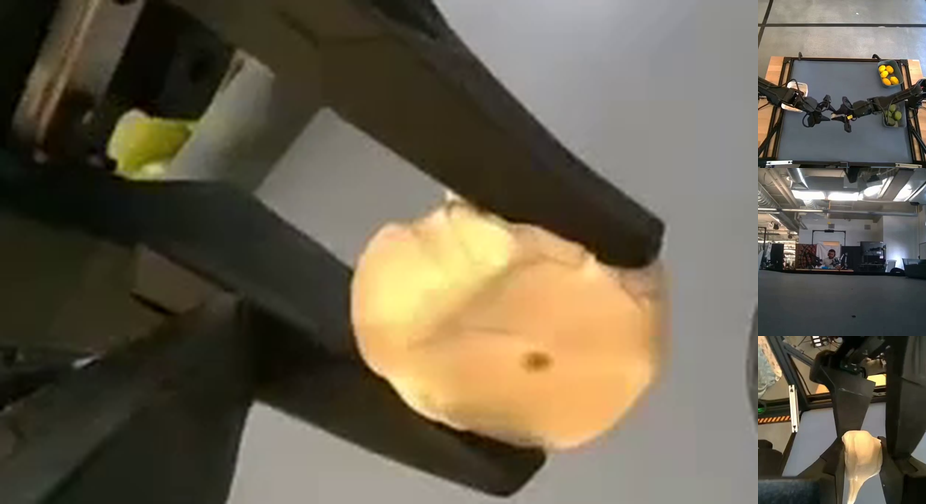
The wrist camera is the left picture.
Measured end to end, the off-white garlic bulb at (508, 322) is approximately 3.2 cm.
Side to side, the width of the off-white garlic bulb at (508, 322) is about 2.2 cm.
The camera depth at the off-white garlic bulb at (508, 322) is 9.2 cm.
